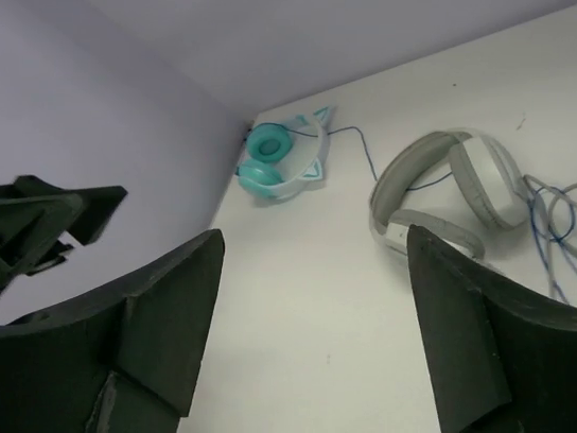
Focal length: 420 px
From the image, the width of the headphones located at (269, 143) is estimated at eighteen centimetres.
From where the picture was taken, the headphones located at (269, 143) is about eighty-four centimetres away.
